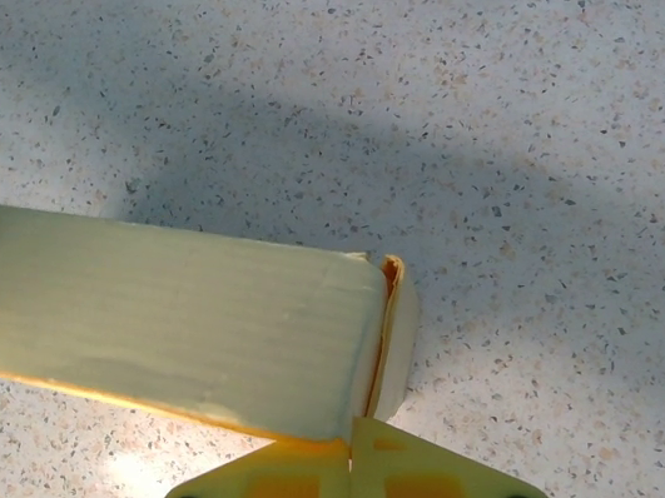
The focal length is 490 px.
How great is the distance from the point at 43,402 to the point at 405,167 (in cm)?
19.6

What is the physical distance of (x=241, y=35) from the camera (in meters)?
0.239

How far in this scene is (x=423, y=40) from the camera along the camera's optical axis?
8.59 inches

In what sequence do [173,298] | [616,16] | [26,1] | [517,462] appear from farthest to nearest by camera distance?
[26,1], [616,16], [517,462], [173,298]

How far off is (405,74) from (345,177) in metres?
0.053

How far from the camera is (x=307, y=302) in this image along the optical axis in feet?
0.309

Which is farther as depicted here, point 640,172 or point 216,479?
point 640,172

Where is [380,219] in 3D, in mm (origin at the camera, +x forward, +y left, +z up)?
(207, -20, 12)

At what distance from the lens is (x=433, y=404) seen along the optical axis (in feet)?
0.619

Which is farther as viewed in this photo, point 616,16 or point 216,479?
point 616,16

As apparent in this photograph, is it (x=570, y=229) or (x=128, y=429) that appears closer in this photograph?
(x=570, y=229)

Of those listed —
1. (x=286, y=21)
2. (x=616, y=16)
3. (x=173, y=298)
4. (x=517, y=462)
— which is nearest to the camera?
(x=173, y=298)

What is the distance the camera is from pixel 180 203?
0.229 m

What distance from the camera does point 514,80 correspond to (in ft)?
0.677

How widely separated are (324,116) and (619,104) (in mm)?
122

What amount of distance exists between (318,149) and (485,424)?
13.3 centimetres

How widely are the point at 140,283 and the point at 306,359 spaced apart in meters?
0.038

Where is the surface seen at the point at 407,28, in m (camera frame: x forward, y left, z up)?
(0.221, -0.034, 0.099)

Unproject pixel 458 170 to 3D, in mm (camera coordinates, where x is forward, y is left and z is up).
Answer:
(204, -53, 33)

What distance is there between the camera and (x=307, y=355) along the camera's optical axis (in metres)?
0.089

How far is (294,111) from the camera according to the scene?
8.87 inches

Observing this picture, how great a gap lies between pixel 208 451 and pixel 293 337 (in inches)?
5.51

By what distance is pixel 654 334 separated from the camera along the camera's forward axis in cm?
17.7
